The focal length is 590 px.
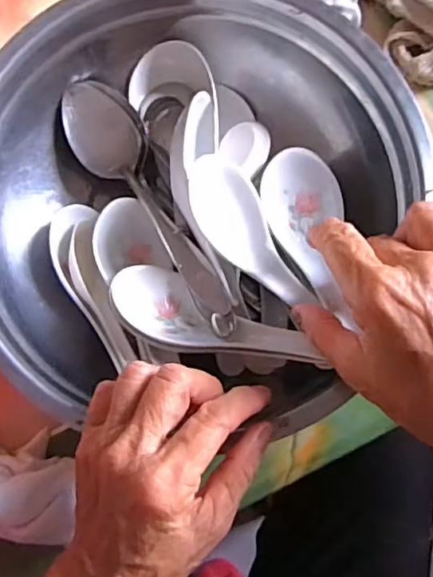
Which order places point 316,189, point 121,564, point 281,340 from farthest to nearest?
1. point 316,189
2. point 281,340
3. point 121,564

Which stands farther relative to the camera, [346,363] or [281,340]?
[281,340]

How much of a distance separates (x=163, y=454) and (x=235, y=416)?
0.04m

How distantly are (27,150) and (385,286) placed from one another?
238mm

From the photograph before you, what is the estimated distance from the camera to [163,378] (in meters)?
0.27

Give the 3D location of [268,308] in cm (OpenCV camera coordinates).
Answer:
(3.1, 1.2, 35.2)

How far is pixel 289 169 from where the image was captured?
1.182ft

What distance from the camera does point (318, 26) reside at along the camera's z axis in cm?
34.2

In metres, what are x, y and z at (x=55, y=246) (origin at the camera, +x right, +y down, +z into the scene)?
(-0.097, -0.025, 0.357)

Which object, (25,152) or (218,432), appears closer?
(218,432)

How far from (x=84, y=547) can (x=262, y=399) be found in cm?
10.8

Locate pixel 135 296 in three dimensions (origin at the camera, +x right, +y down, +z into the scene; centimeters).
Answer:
(-4.6, 0.5, 33.4)

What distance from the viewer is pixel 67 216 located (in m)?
0.37

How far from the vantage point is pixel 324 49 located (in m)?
0.35

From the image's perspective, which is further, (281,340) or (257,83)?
(257,83)

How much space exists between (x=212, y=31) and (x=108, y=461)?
263 millimetres

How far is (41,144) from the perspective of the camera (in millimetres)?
375

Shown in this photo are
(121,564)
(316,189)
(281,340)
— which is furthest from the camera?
(316,189)

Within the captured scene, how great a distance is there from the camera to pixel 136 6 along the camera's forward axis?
0.35 metres

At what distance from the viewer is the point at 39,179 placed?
375mm

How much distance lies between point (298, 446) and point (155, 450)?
0.447 ft

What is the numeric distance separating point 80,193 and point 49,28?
3.85 inches

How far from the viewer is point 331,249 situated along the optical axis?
0.28m
